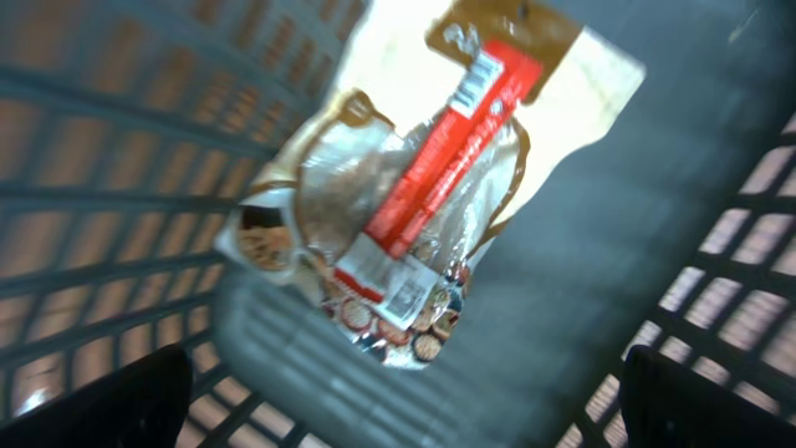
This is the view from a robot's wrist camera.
Would the hand remain short of the snack pouch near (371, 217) following a 6cm forward move along its axis? yep
Would the hand remain short of the printed barcode near (485, 70) following a 40cm forward move along its axis? nope
In tool terms, how much left/right and up/down until the tool tip points at the printed barcode near (485, 70)? right by 4.6cm / up by 5.2cm
Should the jaws be shifted right to match up with the snack pouch? nope
